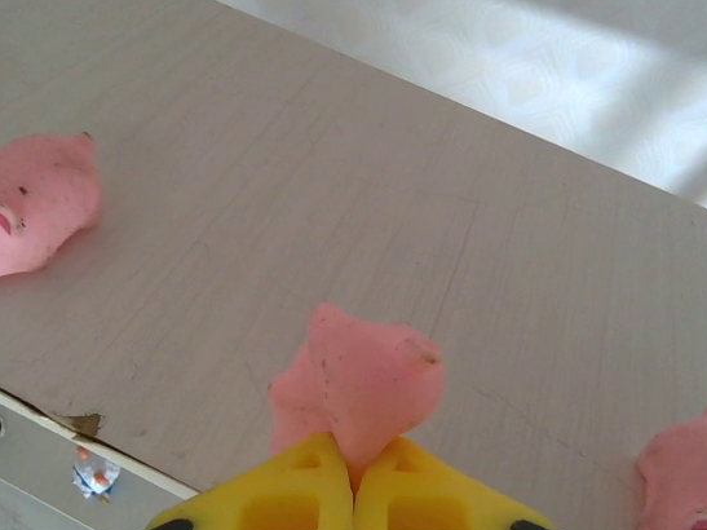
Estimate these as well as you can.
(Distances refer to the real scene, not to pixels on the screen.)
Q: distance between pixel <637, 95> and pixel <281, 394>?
0.343 metres.
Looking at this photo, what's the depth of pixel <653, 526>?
0.128 metres.
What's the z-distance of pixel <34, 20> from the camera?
0.212 metres.
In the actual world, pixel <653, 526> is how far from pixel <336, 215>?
0.129 metres.
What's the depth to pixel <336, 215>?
0.181 metres.
